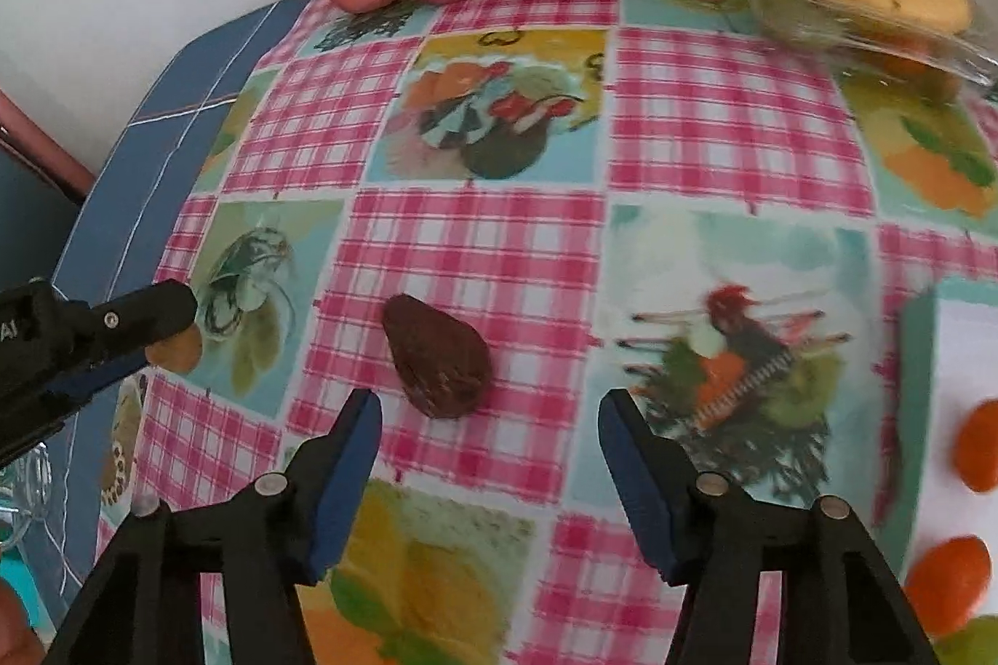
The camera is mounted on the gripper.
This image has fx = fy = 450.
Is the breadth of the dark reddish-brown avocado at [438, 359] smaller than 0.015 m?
no
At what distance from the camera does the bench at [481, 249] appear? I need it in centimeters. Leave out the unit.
18.5
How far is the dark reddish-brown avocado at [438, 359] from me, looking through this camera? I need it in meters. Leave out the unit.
0.143
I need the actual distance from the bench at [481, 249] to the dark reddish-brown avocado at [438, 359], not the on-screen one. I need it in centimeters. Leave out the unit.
5.9
